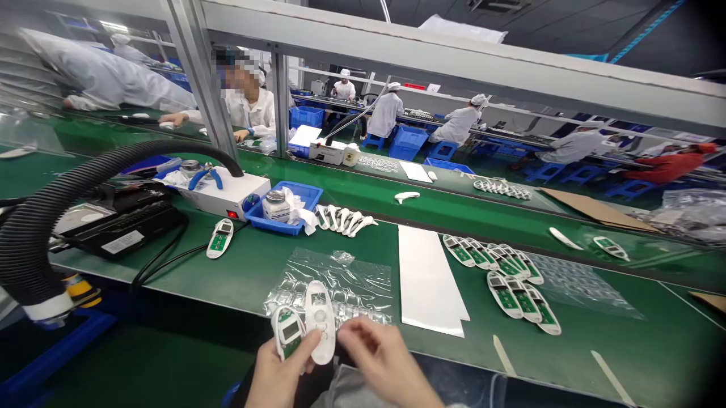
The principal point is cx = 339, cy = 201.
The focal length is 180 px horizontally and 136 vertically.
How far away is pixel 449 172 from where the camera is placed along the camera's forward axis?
3.489ft

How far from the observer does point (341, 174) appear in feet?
2.941

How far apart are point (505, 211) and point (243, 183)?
0.983m

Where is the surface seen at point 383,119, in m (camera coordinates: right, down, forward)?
(0.714, -1.763, 2.855)

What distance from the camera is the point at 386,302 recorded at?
0.347 m

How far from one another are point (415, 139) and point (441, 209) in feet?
8.720

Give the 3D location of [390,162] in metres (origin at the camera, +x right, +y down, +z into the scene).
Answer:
(0.292, -0.294, 1.008)

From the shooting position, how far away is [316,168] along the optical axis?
0.883 meters

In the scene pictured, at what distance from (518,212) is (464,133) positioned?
2967 millimetres

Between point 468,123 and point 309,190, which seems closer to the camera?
point 309,190

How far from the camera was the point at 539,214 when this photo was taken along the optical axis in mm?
786

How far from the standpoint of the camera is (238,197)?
1.307 feet

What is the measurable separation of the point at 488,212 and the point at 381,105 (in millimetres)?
2917

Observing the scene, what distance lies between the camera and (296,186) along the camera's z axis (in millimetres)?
554

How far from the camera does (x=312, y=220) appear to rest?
1.448 ft

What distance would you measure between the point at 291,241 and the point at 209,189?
0.246 metres

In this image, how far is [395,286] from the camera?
1.244 feet

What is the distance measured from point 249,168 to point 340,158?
0.830 meters

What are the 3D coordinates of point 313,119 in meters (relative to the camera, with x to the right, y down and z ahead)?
(-0.412, -1.744, 2.833)
